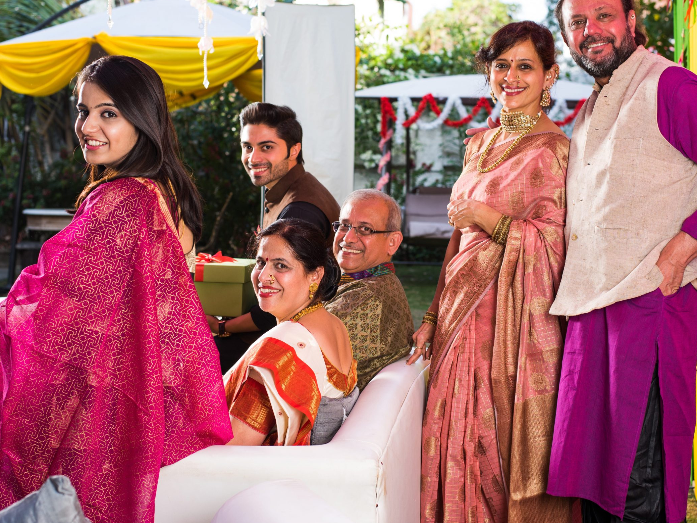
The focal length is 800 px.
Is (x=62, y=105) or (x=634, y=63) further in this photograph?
(x=62, y=105)

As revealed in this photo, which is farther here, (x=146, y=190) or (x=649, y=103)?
(x=649, y=103)

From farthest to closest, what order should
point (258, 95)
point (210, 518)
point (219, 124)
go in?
point (219, 124), point (258, 95), point (210, 518)

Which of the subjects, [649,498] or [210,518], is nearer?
[210,518]

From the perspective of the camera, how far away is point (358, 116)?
10639mm

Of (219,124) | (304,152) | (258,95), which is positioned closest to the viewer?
(304,152)

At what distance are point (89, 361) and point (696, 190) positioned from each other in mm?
1449

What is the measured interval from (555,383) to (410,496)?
497 millimetres

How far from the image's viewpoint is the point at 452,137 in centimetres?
1131

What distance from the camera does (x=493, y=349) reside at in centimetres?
223

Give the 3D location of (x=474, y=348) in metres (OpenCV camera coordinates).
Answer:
(0.35, 0.24, 2.26)

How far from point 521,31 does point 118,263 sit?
51.6 inches

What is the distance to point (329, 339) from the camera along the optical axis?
1896mm

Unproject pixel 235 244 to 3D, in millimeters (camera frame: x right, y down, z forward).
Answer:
(-1177, -173, 8316)

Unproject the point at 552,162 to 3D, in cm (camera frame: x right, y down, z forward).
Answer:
(56, -27, 220)

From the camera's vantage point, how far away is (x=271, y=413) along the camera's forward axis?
1.78 meters

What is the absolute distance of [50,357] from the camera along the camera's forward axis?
1.55 meters

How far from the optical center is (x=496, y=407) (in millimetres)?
2218

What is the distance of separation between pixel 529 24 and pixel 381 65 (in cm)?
928

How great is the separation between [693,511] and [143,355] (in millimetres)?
2266

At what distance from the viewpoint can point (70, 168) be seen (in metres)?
8.72

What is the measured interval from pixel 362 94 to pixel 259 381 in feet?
23.7

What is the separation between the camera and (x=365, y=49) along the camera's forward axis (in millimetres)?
11333
